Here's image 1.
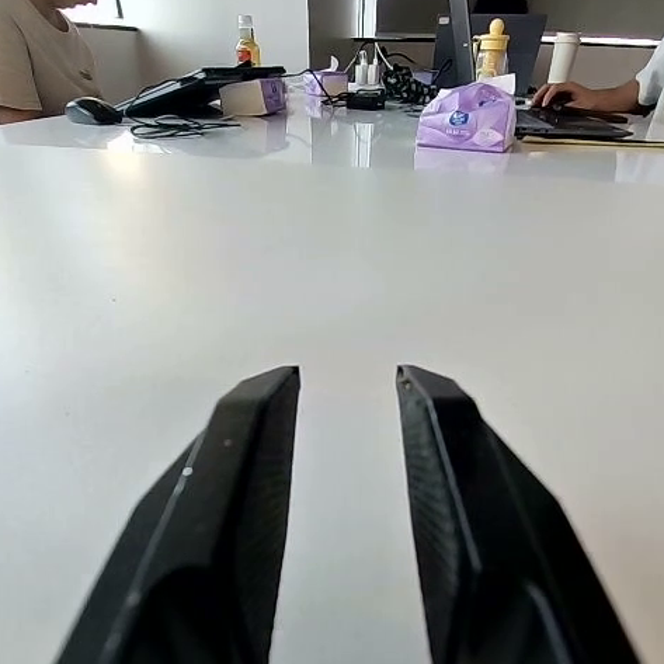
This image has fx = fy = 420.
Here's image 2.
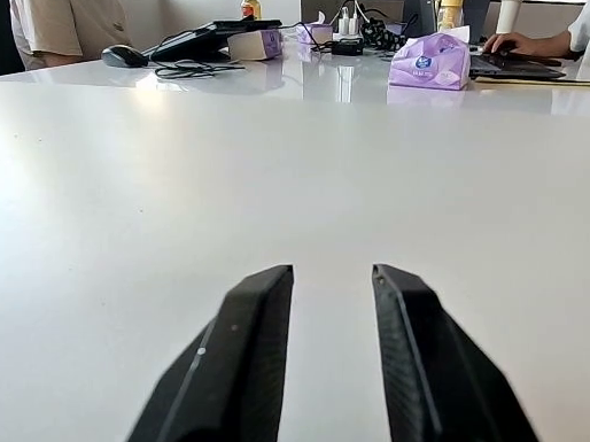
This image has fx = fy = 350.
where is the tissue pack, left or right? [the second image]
right
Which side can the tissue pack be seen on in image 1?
right
